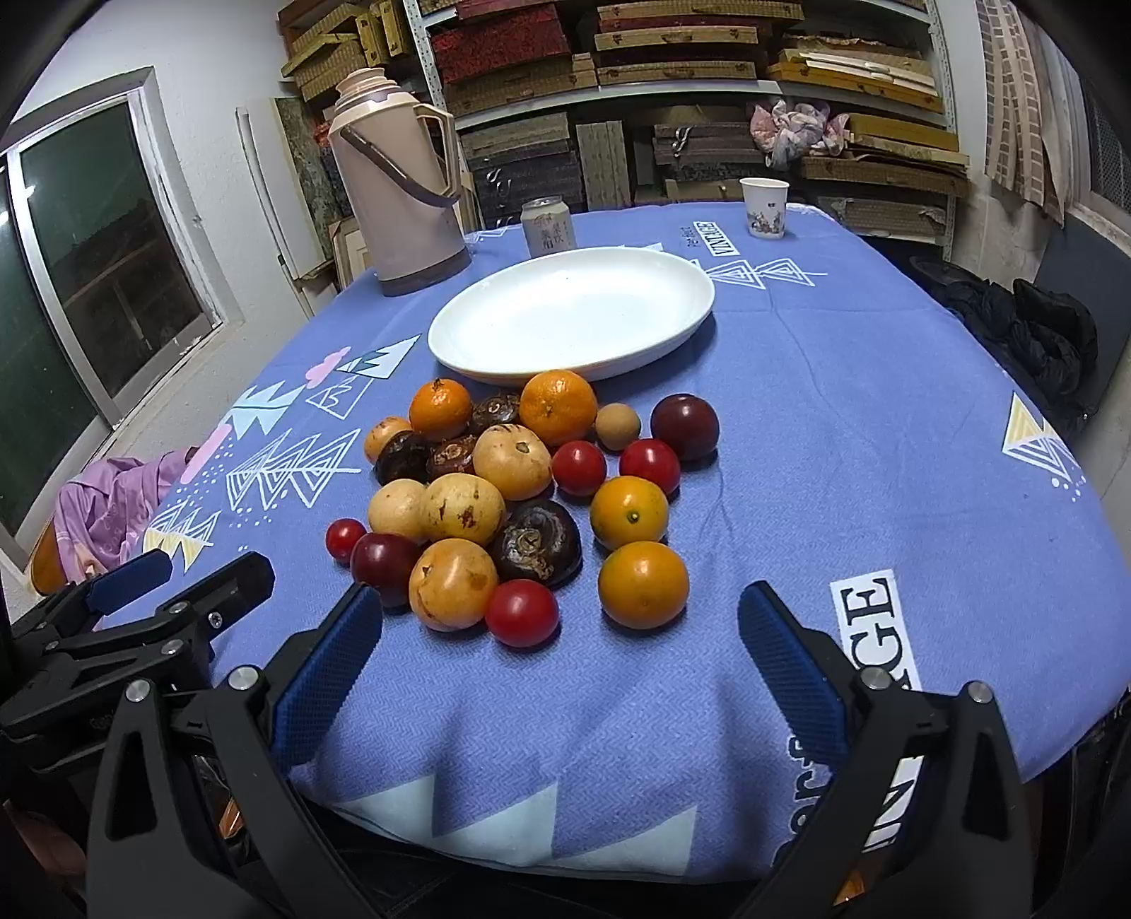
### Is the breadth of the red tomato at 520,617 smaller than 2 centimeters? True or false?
False.

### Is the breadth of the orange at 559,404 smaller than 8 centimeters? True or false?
True.

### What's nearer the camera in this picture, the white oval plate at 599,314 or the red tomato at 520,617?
The red tomato is closest.

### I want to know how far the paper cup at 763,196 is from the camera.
Approximately 46.0 centimeters.

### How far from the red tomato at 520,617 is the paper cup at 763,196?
Close to 59.6 centimeters.

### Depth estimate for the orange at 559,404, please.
25.0 centimeters from the camera.

